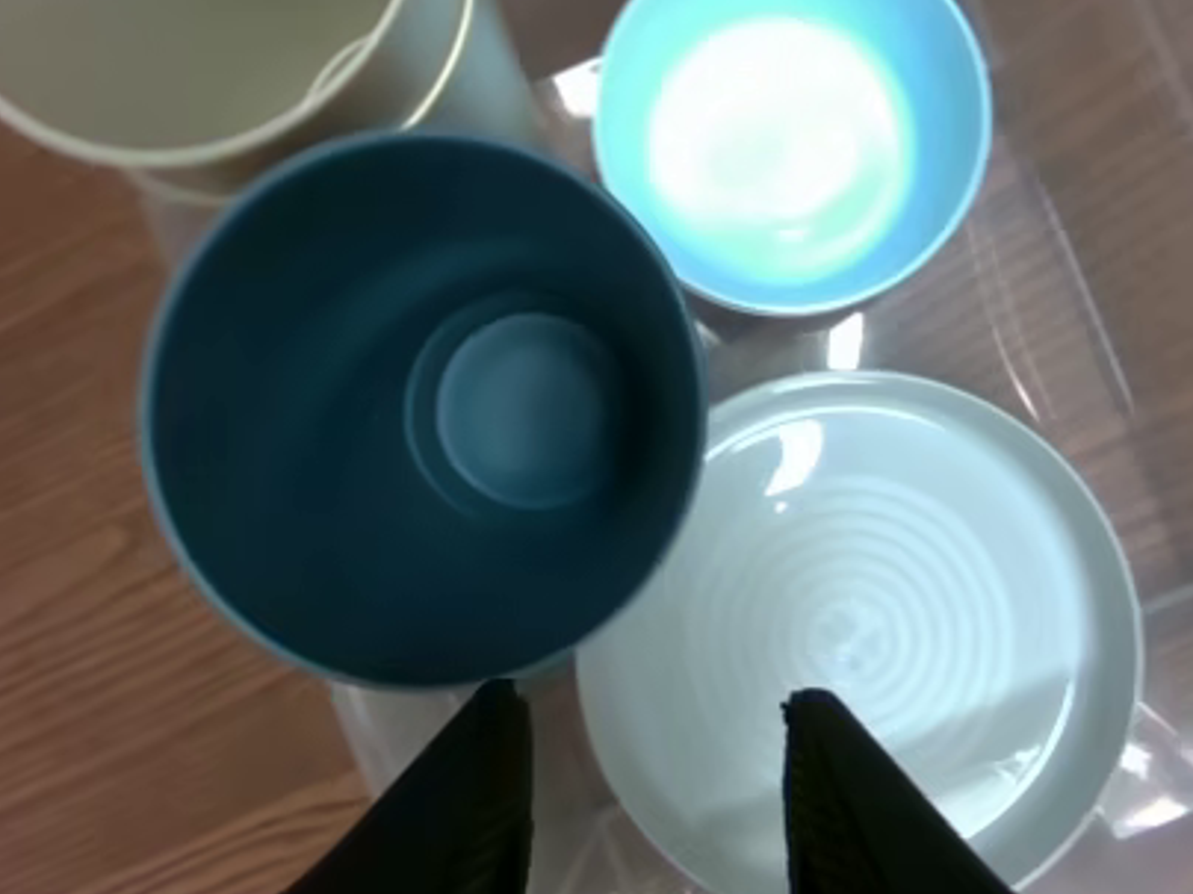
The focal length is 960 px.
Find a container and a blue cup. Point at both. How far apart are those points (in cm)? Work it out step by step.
Container: pixel (1170, 296), depth ≈ 32.2 cm
Blue cup: pixel (317, 441), depth ≈ 21.1 cm
Difference across the image ≈ 25.1 cm
Depth difference = 32.2 − 21.1 = 11.1 cm
Total distance = √(difference across the image² + depth difference²) = √(25.1² + 11.1²) = 27.4 cm
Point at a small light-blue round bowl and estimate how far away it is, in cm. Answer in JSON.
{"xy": [795, 78], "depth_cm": 32.3}
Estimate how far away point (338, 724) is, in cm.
36.5
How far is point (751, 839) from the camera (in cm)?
33.6
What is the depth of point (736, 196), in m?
0.319
